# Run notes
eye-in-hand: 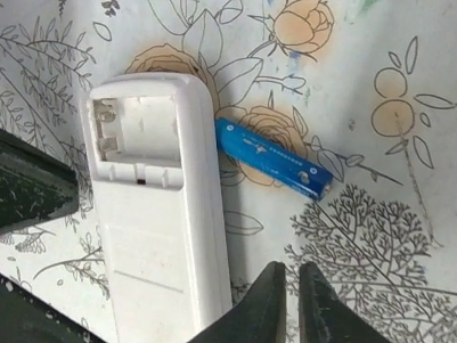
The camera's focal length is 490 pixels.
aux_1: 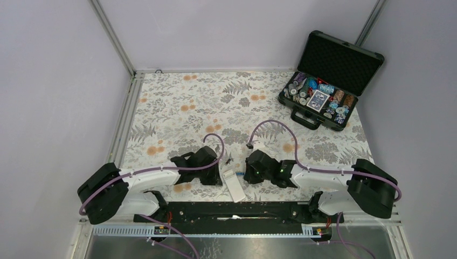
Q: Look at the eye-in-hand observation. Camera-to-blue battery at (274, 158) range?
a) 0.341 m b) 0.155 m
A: b) 0.155 m
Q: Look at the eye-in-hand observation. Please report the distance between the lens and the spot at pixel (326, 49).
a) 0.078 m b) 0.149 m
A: b) 0.149 m
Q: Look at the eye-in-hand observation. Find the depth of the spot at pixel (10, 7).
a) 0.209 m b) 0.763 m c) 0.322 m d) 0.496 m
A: a) 0.209 m
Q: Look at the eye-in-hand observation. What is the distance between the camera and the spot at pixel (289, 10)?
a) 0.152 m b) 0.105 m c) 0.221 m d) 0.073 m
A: a) 0.152 m
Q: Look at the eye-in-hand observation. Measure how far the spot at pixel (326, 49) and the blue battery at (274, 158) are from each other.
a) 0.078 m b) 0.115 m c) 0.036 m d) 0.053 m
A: c) 0.036 m
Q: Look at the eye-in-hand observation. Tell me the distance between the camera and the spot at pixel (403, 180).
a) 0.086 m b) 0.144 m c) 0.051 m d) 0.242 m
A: b) 0.144 m
